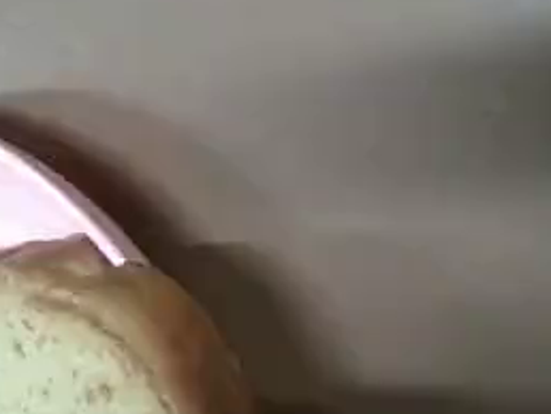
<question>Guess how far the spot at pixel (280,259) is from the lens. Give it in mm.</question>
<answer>Roughly 192 mm from the viewpoint.</answer>
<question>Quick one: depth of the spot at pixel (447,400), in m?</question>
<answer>It's about 0.180 m away.</answer>
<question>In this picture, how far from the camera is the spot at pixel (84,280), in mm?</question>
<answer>Maybe 166 mm.</answer>
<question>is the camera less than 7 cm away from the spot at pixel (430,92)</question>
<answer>No.</answer>
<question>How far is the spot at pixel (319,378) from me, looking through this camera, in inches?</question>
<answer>The spot at pixel (319,378) sits about 7.6 in away.</answer>
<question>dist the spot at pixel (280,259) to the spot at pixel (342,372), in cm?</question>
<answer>About 3.0 cm apart.</answer>
